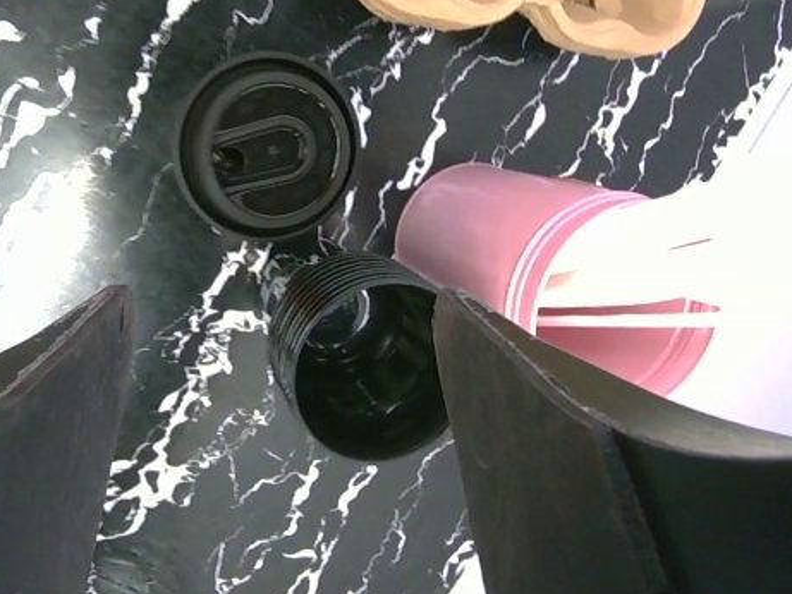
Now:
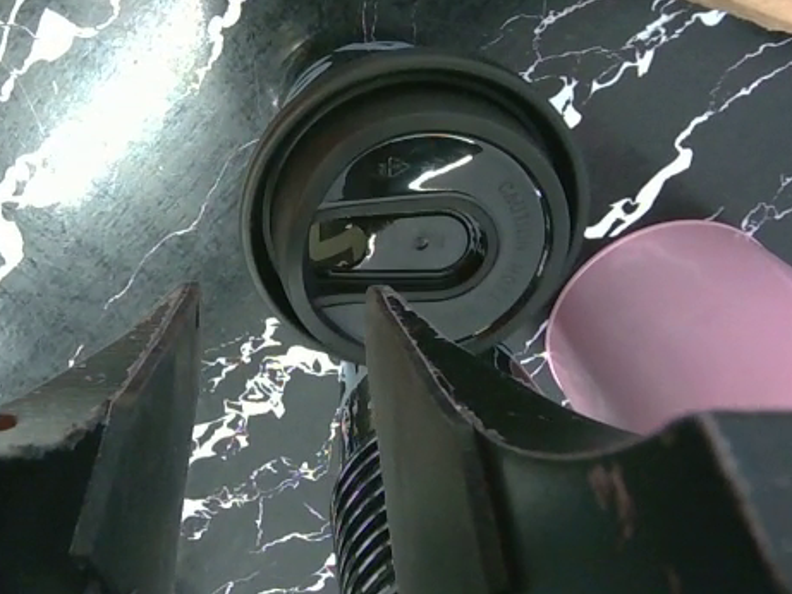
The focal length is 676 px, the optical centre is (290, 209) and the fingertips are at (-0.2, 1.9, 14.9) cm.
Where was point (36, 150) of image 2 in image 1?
[24, 197]
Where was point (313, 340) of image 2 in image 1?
[229, 228]
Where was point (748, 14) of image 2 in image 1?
[422, 21]
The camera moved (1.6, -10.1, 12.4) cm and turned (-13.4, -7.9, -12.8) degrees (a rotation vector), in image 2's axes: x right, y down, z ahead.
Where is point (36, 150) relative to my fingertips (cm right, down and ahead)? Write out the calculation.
Same point in image 1: (24, 197)
Lens distortion: small
Corrected for the turn = (24, 197) rotated by (13.4, 7.9, 12.8) degrees = (145, -9)
Disparity in y = -9 − 150 = -159 px
Pixels from centre = -9 − 209 = -218 px
Depth = (focal length × move down − pixels from centre × move ahead) ÷ disparity = (676 × (-10.1) − (-218) × 12.4) ÷ (-159) = (-6827.6 − (-2703.2)) ÷ (-159) = -4124.4 ÷ (-159) = 25.9 cm
Right of the camera = (x − centre x) × depth ÷ focal length = (36 − 290) × 25.9 ÷ 676 = -9.7 cm
Down from the camera = (y − centre y) × depth ÷ focal length = (150 − 209) × 25.9 ÷ 676 = -2.3 cm
Offset = (right, down, depth) − fingertips = (-9.7, -2.3, 25.9) − (-0.2, 1.9, 14.9) = (-9.5, -4.2, 11.0) cm
If I closed now, would that point be between the fingertips? no
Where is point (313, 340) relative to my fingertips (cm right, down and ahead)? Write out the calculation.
Same point in image 1: (229, 228)
Lens distortion: small
Corrected for the turn = (229, 228) rotated by (13.4, 7.9, 12.8) degrees = (337, 65)
Disparity in y = 65 − 340 = -275 px
Pixels from centre = 65 − 209 = -144 px
Depth = (focal length × move down − pixels from centre × move ahead) ÷ disparity = (676 × (-10.1) − (-144) × 12.4) ÷ (-275) = (-6827.6 − (-1785.6)) ÷ (-275) = -5042 ÷ (-275) = 18.3 cm
Right of the camera = (x − centre x) × depth ÷ focal length = (313 − 290) × 18.3 ÷ 676 = 0.6 cm
Down from the camera = (y − centre y) × depth ÷ focal length = (340 − 209) × 18.3 ÷ 676 = 3.5 cm
Offset = (right, down, depth) − fingertips = (0.6, 3.5, 18.3) − (-0.2, 1.9, 14.9) = (0.8, 1.6, 3.4) cm
If I closed now, would that point be between the fingertips? no
